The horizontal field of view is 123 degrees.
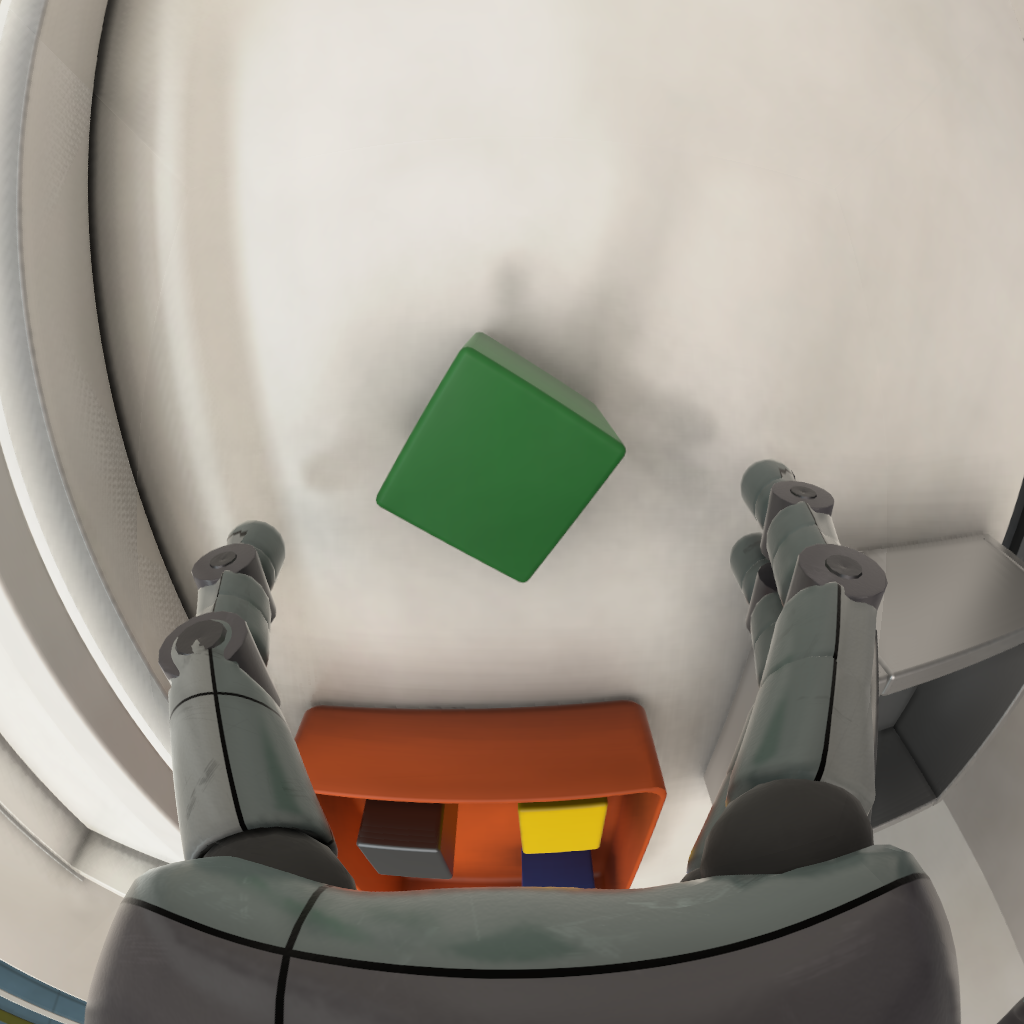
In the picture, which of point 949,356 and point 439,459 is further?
point 949,356

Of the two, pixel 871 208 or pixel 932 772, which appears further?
pixel 932 772

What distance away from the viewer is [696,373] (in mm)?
136

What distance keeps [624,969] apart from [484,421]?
0.310 ft

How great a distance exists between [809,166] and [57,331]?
0.250 meters

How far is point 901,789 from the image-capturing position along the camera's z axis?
178mm

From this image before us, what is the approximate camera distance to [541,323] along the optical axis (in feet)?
0.428

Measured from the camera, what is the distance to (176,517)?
0.518 ft

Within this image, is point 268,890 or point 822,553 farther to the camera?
point 822,553

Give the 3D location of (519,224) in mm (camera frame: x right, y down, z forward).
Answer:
(2, -81, 118)

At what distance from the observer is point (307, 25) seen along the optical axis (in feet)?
0.272

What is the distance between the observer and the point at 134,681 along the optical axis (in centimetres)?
14.7

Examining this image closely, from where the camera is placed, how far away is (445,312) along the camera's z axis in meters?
0.129

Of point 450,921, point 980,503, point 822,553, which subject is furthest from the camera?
point 980,503

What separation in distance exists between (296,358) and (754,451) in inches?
6.02

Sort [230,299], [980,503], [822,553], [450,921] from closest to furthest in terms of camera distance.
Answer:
[450,921]
[822,553]
[230,299]
[980,503]

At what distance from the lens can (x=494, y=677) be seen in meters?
0.191

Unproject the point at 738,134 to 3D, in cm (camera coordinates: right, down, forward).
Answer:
(6.9, -11.4, 10.1)

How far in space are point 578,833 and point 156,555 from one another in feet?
0.715

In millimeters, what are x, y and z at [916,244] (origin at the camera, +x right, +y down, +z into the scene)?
(148, -98, 110)

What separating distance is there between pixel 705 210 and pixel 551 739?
0.646 ft

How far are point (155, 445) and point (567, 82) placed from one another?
18.6 centimetres

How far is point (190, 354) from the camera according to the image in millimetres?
131
